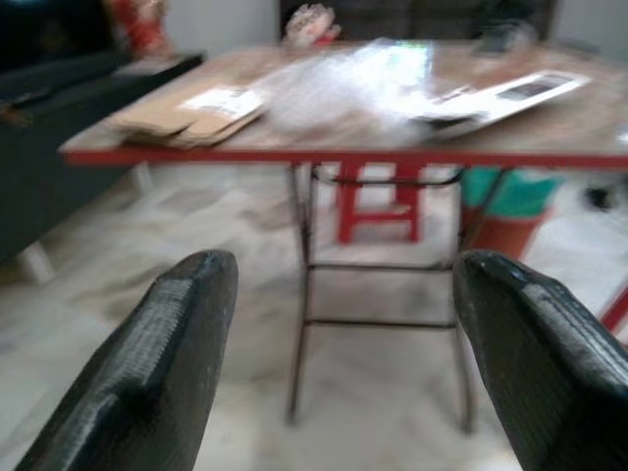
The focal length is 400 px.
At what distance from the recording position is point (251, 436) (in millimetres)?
873

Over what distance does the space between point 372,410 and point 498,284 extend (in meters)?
0.93

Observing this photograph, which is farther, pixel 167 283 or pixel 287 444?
pixel 287 444

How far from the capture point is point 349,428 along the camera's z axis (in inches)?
34.92

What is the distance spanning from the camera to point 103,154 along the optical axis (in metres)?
0.48

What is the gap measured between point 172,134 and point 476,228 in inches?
25.57

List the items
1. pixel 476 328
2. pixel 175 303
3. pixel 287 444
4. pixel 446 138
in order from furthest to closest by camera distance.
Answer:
pixel 287 444 > pixel 446 138 > pixel 476 328 > pixel 175 303

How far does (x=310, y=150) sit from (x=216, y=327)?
388mm

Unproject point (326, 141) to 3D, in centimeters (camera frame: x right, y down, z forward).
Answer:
(1.0, -10.8, 46.1)

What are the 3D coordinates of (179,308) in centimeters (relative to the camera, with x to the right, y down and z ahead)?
(-2.4, 1.2, 6.8)

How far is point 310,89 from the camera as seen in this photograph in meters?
0.47

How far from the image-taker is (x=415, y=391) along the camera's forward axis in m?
0.97

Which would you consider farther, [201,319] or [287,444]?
[287,444]

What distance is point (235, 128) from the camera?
1.601ft

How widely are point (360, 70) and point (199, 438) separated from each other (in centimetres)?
42.7

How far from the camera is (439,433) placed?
87.8 centimetres

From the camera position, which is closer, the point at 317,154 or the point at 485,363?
the point at 485,363

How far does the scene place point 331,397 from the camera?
0.95 meters

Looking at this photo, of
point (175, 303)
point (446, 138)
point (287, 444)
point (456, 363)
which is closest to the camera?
point (175, 303)

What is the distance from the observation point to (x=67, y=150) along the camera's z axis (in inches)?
19.02

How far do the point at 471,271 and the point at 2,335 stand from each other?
144.1 cm

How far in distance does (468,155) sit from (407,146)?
0.215 ft

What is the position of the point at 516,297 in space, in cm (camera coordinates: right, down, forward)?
(3.7, 1.2, 7.4)
